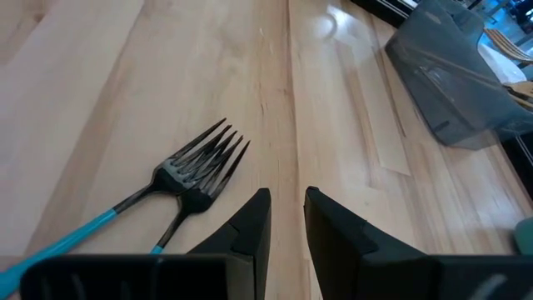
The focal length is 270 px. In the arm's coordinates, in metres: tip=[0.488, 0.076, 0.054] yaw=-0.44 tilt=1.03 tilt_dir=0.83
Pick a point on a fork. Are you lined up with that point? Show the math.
Fork: at (187, 178)
Where the gripper would land if lowered vertically: (236, 239)
Gap right in the picture ≈ -0.034 m
Gap up in the picture ≈ 0.028 m
Picture right, in the arm's axes = (cos(yaw), sin(yaw)) = (cos(-0.44), sin(-0.44)) = (0.905, -0.426)
Picture up, in the arm's axes = (-sin(yaw), cos(yaw)) = (0.426, 0.905)
Move = gap right · picture right + gap up · picture up = -0.034 · (0.905, -0.426) + 0.028 · (0.426, 0.905) = (-0.019, 0.040) m
New position = tip + move = (0.488, 0.076) + (-0.019, 0.040) = (0.469, 0.116) m
Length of the move = √((-0.019)² + 0.040²) = 0.044 m
Lined up (within 0.02 m)? 0.044 ≥ 0.02, so no
